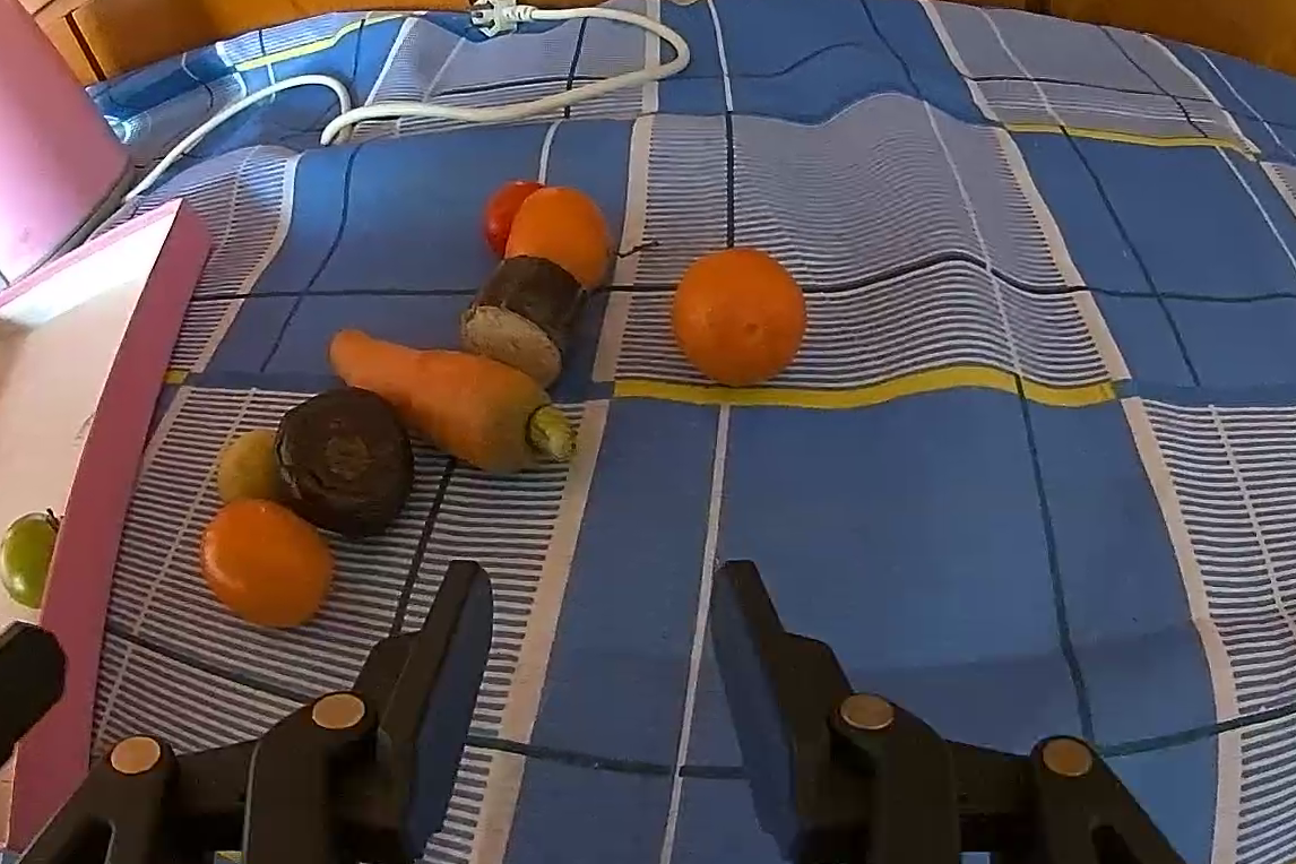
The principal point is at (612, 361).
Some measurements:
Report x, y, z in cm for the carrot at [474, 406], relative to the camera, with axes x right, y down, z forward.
(-3.3, 0.4, 18.3)
